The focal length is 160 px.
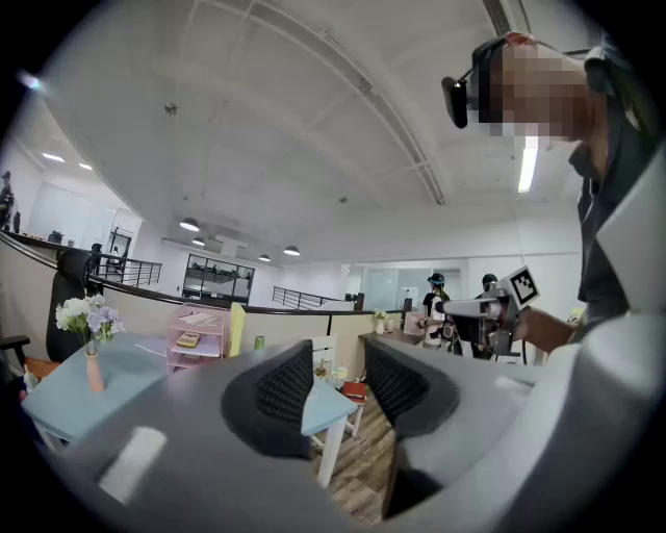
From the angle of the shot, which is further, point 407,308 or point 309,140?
point 407,308

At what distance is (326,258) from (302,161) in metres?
3.258

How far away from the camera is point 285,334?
1.199m

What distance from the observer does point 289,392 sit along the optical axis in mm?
68

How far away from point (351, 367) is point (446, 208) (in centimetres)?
373.7

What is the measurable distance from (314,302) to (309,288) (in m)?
0.659

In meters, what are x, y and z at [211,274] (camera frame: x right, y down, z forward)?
(-5.439, 0.491, 5.891)

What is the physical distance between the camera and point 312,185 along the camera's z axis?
11.895 feet

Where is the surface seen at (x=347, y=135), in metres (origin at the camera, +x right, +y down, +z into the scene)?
(0.200, -2.087, 2.145)

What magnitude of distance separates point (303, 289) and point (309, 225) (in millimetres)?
2656

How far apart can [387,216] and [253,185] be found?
3710 millimetres

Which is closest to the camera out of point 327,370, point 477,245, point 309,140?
point 327,370

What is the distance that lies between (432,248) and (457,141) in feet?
7.244

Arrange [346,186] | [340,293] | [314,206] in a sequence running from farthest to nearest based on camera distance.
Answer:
[340,293] → [314,206] → [346,186]

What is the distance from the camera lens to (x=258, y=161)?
9.271 ft

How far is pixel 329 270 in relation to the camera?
18.853 ft

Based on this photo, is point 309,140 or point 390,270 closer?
point 309,140

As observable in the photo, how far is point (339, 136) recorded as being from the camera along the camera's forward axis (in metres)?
2.185

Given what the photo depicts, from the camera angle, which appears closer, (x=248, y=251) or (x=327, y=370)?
(x=327, y=370)

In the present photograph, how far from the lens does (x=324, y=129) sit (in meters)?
2.066

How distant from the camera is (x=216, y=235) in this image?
5554 millimetres

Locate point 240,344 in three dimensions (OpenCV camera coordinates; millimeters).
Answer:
(-668, 577, 947)

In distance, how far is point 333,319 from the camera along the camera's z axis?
5.201 feet
